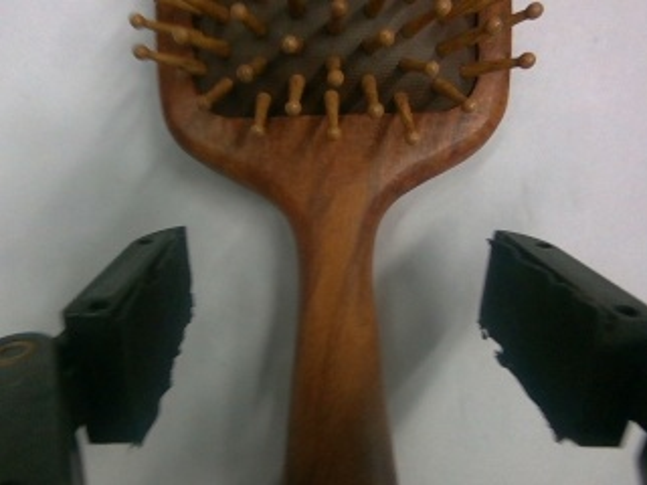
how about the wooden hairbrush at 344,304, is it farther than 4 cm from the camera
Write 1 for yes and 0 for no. 1
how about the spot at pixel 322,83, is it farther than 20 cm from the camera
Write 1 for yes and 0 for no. 0
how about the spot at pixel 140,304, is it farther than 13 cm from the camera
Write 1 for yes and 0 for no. 0
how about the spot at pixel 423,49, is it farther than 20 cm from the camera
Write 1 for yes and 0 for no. 0
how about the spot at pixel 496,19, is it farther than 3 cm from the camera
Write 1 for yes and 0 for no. 1
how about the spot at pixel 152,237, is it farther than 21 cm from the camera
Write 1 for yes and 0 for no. 0
